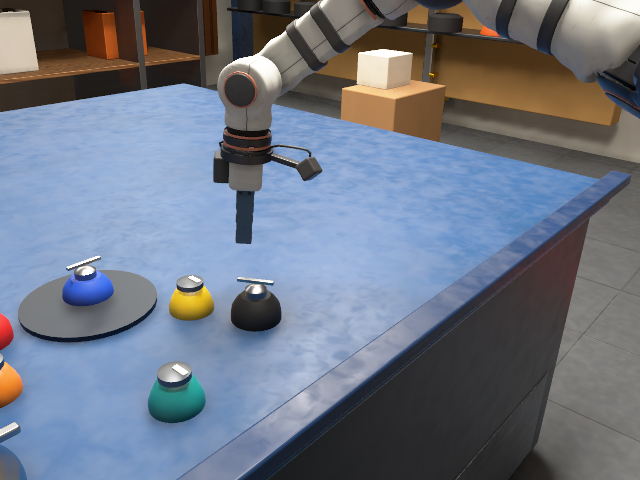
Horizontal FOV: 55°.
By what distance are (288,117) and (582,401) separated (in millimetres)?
1408

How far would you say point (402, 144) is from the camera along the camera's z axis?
5.881 ft

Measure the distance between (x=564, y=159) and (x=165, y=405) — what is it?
4.580 metres

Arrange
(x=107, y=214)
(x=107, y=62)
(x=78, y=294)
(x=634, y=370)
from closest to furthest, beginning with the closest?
(x=78, y=294) → (x=107, y=214) → (x=634, y=370) → (x=107, y=62)

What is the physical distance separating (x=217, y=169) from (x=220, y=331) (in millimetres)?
239

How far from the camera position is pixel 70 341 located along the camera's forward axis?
846 mm

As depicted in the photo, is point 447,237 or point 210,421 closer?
point 210,421

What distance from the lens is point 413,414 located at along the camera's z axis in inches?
41.63

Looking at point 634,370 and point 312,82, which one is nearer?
point 634,370

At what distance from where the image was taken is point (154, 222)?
4.035 ft

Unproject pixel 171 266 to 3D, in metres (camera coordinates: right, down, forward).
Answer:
(-0.258, 0.046, 1.061)

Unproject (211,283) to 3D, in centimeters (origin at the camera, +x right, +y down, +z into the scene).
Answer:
(-18.0, 7.2, 101.0)

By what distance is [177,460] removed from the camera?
65.7 cm

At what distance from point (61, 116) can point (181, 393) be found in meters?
1.554

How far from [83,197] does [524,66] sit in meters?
4.171

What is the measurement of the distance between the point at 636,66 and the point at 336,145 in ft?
4.043

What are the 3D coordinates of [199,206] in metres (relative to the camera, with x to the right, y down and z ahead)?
(-0.260, -0.072, 1.314)

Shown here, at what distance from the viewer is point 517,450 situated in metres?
1.698

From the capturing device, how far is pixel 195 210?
50.89 inches

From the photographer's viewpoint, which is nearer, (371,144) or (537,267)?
(537,267)

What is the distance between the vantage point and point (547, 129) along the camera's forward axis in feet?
16.587

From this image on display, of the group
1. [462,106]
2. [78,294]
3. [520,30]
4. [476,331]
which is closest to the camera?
[520,30]

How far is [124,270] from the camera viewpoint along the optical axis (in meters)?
1.043
